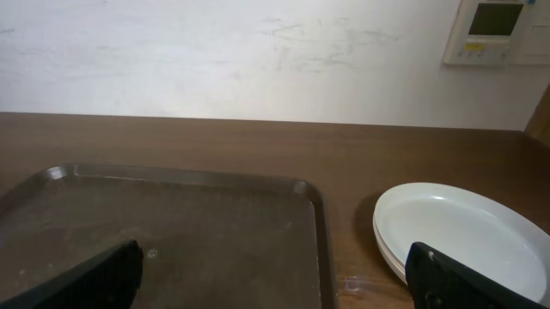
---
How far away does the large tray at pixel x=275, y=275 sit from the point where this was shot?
27.8 centimetres
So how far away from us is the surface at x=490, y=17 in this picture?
51.5 centimetres
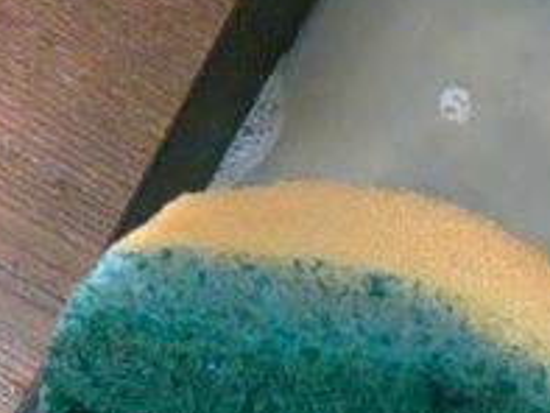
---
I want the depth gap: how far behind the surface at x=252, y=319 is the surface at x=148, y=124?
18.1 centimetres
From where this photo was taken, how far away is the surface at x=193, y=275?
6.6 centimetres
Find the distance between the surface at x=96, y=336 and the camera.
6.8 centimetres
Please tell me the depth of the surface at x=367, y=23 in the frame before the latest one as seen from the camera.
53.0 centimetres
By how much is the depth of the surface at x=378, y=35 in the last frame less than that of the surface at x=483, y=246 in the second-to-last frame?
8.4 centimetres
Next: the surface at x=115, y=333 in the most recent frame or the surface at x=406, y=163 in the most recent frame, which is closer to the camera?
the surface at x=115, y=333 in the most recent frame
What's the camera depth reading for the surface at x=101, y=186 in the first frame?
39.6 centimetres
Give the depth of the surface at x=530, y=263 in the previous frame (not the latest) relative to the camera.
29.8 centimetres
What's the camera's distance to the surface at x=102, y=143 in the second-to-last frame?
51.1 centimetres
